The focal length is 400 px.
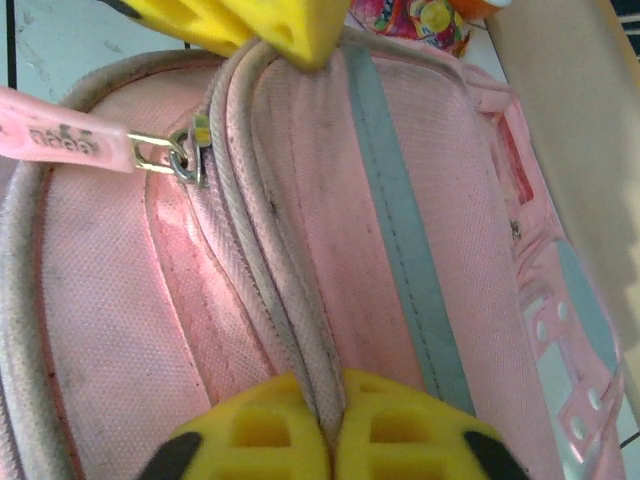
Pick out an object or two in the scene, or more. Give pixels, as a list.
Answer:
- bag [440, 199]

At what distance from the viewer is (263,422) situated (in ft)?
0.233

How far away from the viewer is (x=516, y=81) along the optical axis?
517 millimetres

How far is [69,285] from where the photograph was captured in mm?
81

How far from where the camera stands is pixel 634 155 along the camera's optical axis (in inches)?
16.45

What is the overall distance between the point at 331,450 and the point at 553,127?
53.4cm

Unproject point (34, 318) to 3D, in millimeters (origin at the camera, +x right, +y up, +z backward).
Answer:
(-55, -14, -75)

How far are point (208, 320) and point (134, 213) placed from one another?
1.17 inches

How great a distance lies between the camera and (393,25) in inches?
14.57

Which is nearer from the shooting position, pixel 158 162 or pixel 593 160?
pixel 158 162

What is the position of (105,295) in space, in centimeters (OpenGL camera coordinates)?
(-4.5, -1.1, -8.3)

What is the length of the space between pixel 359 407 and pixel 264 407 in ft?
0.057

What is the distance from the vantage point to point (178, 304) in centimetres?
8.8

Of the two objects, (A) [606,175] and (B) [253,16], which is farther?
(A) [606,175]

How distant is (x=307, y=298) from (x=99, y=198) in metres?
0.052

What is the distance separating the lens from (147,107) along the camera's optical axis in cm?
9.5

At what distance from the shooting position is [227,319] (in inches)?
3.36

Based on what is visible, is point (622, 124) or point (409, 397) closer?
point (409, 397)
